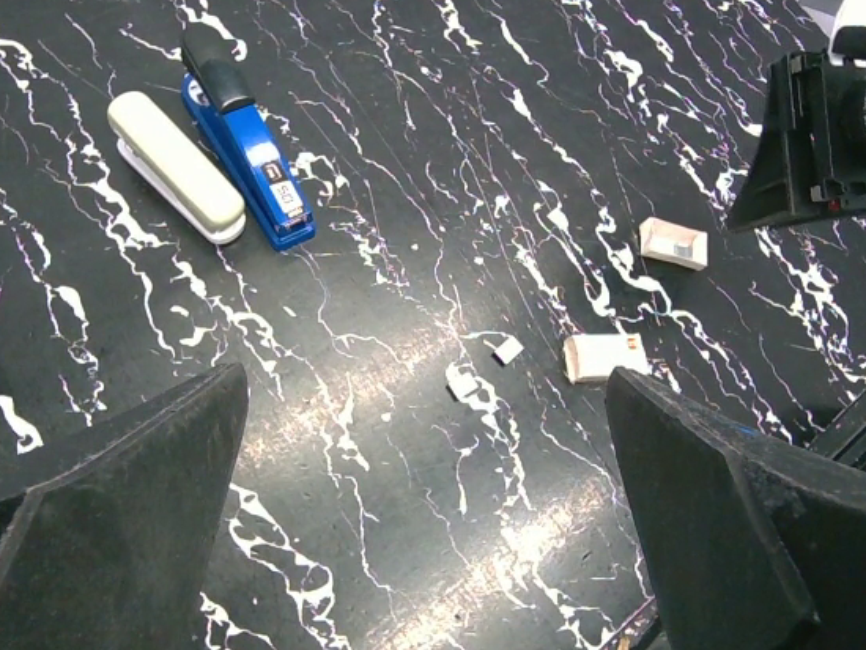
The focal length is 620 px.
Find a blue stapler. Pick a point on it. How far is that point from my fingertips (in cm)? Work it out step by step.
Where the fingertips would meet: pixel (426, 381), depth: about 14.9 cm
Blue stapler: pixel (219, 103), depth: about 39.7 cm
Forward = object depth - fingertip depth = 39.7 - 14.9 = 24.8 cm
Right of the fingertips: about -13.7 cm
Down from the fingertips: about -14.9 cm
Distance = sqrt(forward^2 + right^2 + down^2) = sqrt(24.8^2 + (-13.7)^2 + (-14.9)^2) = 32.0 cm
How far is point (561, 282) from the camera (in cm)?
47.2
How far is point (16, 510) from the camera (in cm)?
6.7
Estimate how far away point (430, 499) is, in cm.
39.4
